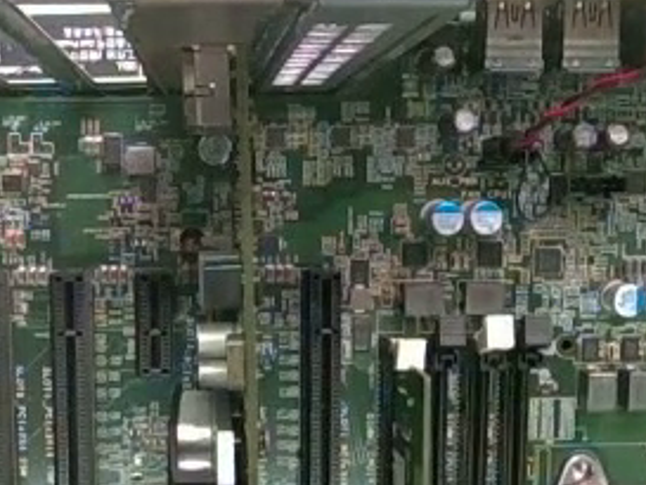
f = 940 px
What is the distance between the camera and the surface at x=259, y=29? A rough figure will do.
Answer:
144 millimetres
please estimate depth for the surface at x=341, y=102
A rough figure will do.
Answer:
232 millimetres
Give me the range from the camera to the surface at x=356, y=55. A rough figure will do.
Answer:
171 millimetres
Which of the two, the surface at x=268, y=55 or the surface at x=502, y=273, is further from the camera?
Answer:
the surface at x=502, y=273
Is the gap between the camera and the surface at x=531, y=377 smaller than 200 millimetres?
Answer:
no
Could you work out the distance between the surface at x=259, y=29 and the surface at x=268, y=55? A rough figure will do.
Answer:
26 millimetres
